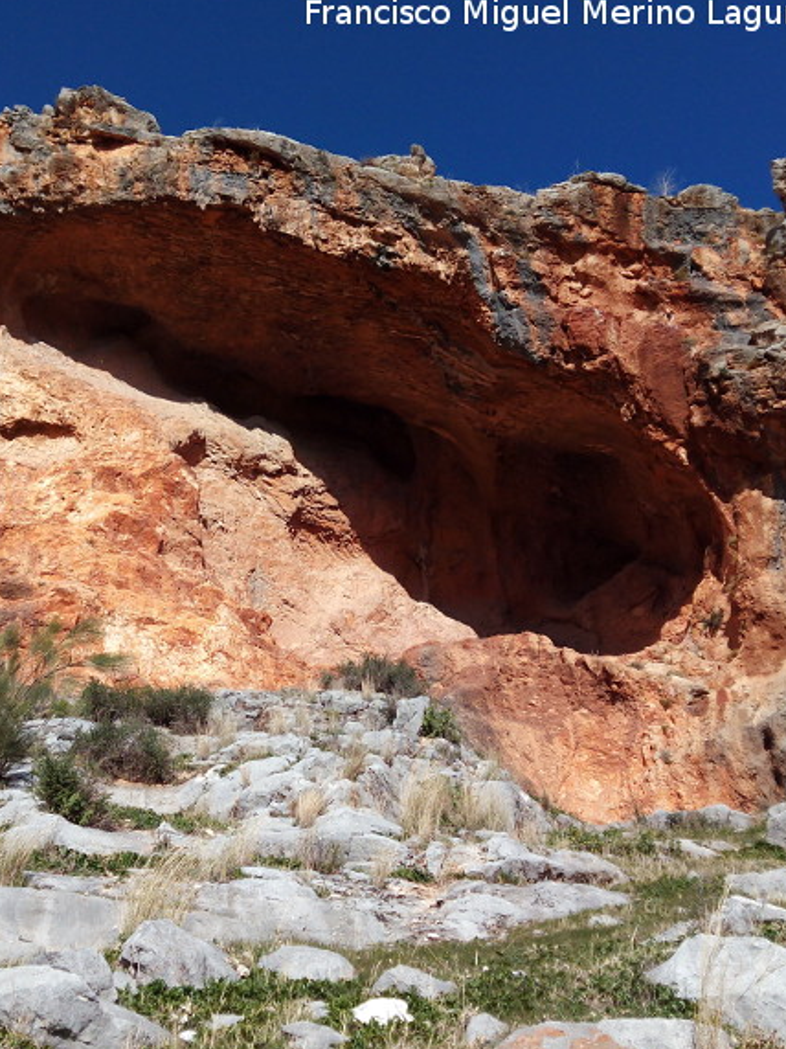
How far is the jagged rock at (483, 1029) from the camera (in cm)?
430.5
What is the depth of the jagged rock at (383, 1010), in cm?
449.6
